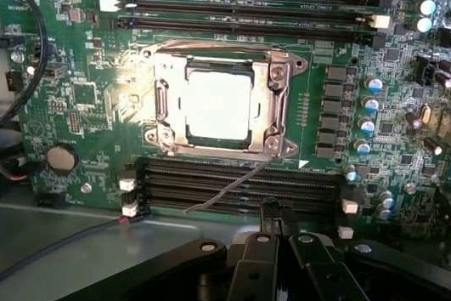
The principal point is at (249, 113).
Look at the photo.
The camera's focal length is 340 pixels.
1. What is the position of the cpu expressed in the camera frame? Axes: x right, y down, z forward. Answer in cm.
(-1.9, -0.5, 21.0)
